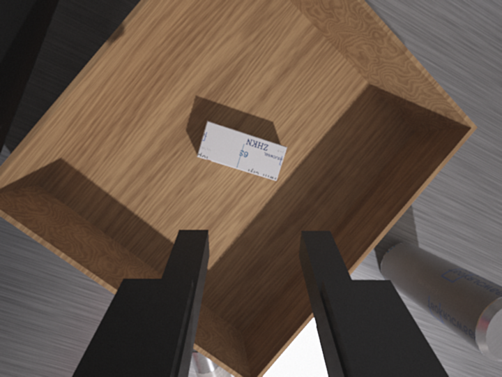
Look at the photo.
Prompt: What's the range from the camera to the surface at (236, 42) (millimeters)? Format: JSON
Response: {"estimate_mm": 296}

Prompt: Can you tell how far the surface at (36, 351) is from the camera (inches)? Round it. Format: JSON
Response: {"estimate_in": 12}

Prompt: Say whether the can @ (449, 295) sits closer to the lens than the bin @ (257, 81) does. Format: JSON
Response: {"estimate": true}

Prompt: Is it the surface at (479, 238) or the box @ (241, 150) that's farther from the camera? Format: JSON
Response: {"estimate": "surface at (479, 238)"}

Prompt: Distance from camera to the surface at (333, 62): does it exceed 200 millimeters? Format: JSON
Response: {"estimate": true}

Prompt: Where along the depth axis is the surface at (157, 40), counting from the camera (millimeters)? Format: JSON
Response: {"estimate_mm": 280}

